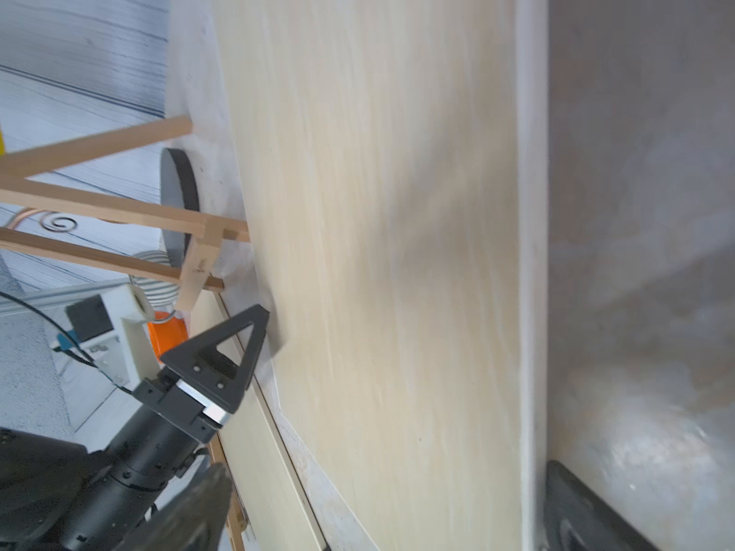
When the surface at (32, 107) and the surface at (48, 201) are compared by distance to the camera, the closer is the surface at (48, 201).
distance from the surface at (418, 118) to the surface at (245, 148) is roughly 21.7 cm
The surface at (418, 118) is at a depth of 11.6 cm.
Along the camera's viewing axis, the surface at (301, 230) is 21.9 cm out.
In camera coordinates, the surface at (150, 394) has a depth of 23.1 cm.
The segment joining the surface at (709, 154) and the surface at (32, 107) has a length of 69.6 cm.
